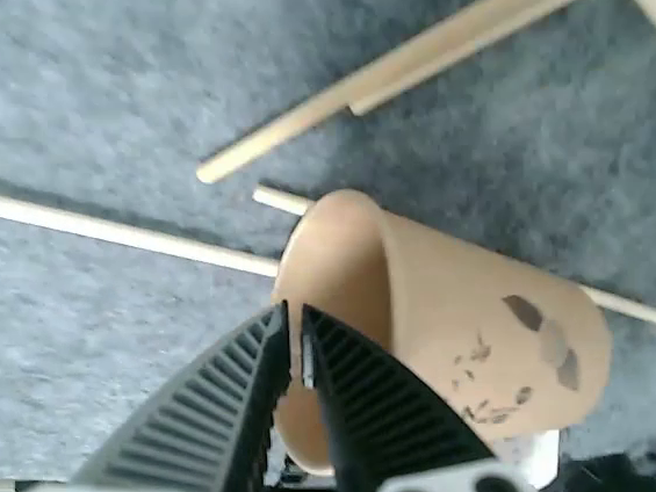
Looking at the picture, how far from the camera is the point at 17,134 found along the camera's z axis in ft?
0.47

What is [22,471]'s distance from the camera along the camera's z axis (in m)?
0.23

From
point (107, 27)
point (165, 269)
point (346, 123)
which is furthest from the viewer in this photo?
point (165, 269)

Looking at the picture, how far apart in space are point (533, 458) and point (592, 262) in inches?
4.20

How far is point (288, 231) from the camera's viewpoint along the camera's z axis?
0.559 feet

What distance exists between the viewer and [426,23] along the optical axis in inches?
5.42

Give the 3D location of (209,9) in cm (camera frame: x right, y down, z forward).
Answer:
(-2.9, -5.8, 13.1)

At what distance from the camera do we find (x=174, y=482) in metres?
0.08

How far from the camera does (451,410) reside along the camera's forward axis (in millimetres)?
92

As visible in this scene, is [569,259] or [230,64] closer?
[230,64]

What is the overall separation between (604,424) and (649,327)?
0.227 ft

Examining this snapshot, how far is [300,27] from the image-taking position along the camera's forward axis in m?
0.14

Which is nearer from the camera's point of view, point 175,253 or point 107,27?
point 107,27

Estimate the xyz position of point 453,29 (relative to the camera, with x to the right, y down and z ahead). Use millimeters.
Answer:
(33, -56, 137)

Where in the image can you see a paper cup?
(473,327)

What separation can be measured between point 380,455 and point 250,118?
9.9cm

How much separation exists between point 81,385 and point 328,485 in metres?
0.13

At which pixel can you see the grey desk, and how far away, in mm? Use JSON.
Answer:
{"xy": [114, 82], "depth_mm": 138}

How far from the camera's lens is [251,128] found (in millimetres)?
149
